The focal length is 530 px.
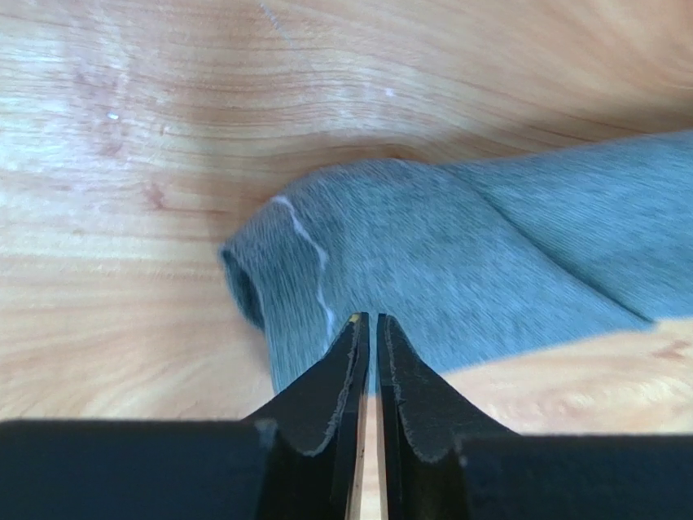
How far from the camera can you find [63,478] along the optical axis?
0.105 ft

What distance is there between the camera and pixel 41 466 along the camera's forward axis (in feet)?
0.107

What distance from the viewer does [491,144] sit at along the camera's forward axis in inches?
7.31

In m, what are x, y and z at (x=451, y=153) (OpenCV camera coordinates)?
(0.037, -0.037, 0.184)

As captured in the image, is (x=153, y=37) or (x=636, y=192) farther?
(x=636, y=192)

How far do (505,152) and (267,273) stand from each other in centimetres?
9.5

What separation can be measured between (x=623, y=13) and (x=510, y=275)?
0.097 metres

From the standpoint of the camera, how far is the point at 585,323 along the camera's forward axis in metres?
0.198

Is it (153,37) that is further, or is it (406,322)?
(406,322)

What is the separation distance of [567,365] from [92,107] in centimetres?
22.5

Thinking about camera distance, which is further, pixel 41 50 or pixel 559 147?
pixel 559 147

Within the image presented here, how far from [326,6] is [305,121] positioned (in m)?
0.034

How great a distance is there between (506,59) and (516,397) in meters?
0.159

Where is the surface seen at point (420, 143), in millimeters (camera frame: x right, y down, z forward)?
(25, -40, 179)

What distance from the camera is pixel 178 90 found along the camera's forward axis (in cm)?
15.4

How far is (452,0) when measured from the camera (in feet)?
0.524

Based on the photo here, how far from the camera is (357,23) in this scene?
157 mm

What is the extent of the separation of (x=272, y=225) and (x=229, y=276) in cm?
2.5

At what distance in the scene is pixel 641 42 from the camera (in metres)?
0.181

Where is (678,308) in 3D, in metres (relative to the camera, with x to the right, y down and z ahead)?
(0.140, 0.020, 0.214)

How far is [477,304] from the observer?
179 mm

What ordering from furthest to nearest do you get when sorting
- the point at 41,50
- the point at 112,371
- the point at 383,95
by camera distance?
the point at 112,371 > the point at 383,95 > the point at 41,50

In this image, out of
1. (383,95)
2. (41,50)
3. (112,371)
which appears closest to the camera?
(41,50)
